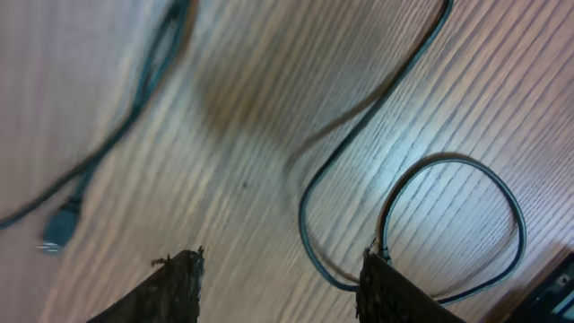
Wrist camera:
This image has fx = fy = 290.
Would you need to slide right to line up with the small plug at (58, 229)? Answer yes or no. No
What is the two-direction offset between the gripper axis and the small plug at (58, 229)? Left by 14.9 centimeters and down by 4.9 centimeters
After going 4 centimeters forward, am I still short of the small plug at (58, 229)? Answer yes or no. Yes
